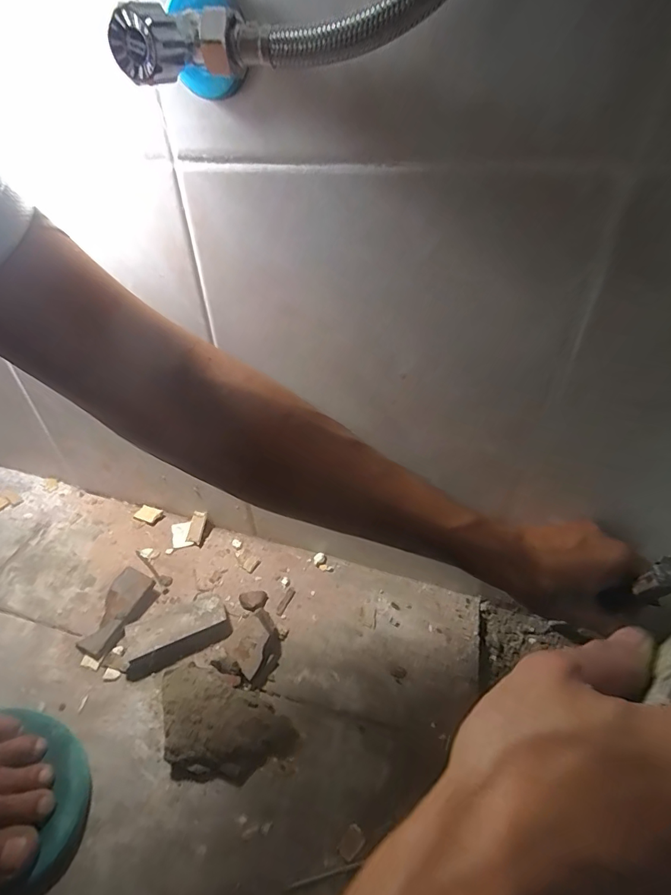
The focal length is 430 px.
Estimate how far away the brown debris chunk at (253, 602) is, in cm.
43.4
